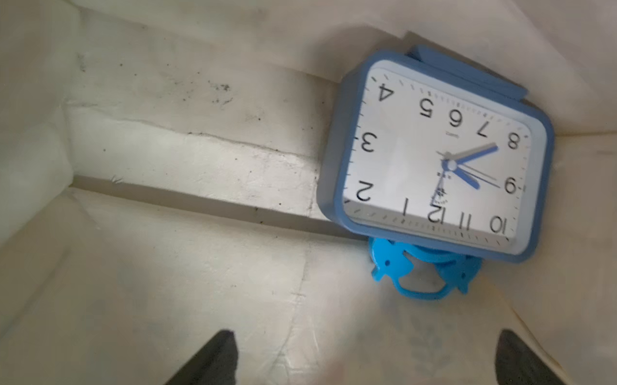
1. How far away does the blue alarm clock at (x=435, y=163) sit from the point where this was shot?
189mm
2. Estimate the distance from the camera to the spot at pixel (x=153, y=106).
215mm
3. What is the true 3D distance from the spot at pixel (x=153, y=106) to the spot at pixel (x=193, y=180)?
49mm
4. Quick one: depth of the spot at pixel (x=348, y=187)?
181mm
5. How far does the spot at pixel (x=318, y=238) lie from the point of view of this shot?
249mm
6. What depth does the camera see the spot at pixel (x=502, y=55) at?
159mm
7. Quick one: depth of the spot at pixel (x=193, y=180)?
228mm
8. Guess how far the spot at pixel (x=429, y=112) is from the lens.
184mm
